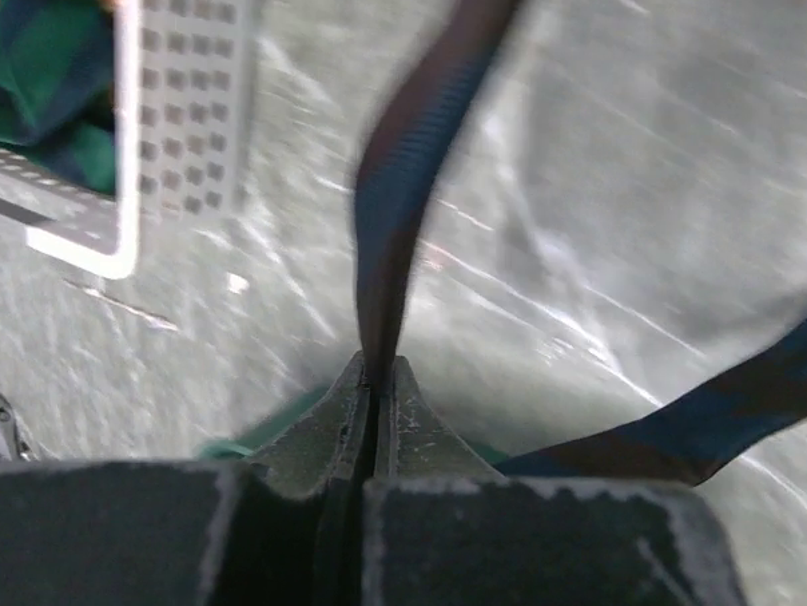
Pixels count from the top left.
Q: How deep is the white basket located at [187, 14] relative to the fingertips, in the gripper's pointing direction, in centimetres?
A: roughly 16.5 centimetres
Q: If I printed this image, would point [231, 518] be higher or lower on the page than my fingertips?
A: lower
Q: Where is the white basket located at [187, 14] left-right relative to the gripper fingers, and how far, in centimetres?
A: 8.9 centimetres left
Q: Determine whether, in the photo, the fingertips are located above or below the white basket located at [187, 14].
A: below
